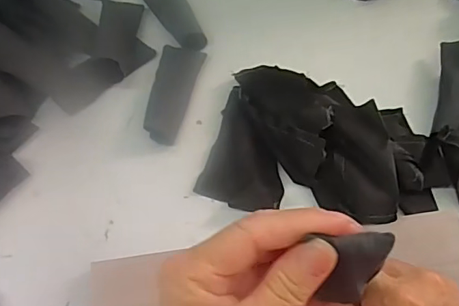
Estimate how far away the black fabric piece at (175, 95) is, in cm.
47.1
